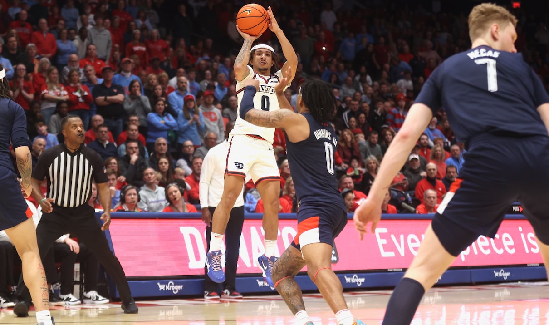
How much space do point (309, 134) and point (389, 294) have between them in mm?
6046

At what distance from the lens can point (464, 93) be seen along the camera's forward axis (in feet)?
13.7

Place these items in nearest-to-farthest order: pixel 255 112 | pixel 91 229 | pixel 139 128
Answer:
pixel 255 112 < pixel 91 229 < pixel 139 128

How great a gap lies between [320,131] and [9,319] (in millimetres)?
4225

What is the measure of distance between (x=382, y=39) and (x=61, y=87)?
10.7m

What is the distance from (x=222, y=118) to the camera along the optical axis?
1548 centimetres

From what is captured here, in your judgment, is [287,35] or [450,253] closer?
[450,253]

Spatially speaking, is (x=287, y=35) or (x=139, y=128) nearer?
(x=139, y=128)

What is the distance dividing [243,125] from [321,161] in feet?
9.95

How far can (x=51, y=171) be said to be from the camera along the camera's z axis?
28.5 ft

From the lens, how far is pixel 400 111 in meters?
19.4

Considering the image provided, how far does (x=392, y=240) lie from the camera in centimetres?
1284

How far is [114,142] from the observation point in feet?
46.8

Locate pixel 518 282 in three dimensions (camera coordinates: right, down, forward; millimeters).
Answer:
(4364, 2147, 13948)

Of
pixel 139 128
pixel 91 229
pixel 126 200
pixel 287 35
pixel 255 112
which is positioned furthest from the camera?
pixel 287 35

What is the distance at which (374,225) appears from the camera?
4214mm

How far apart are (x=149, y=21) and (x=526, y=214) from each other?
15255 millimetres

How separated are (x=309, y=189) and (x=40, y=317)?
90.8 inches

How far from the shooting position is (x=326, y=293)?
18.8ft

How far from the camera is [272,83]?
8680mm

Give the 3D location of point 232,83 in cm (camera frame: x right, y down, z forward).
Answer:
(-95, -179, 1756)

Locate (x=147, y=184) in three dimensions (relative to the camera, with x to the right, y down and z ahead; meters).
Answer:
(-2.00, 0.35, 12.18)

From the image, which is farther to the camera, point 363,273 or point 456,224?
point 363,273
